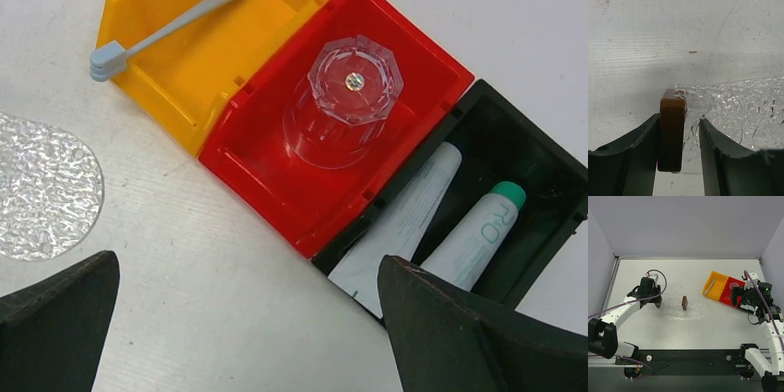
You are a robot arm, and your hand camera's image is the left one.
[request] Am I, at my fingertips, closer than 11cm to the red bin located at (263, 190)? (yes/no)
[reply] no
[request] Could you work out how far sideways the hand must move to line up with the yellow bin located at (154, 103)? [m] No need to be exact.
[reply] left by 0.08m
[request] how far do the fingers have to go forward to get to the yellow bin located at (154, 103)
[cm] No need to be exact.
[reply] approximately 21cm
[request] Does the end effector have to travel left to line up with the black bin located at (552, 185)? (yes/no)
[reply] no
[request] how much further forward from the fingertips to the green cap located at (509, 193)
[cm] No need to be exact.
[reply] approximately 15cm
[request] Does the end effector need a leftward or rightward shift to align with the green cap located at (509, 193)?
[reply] right
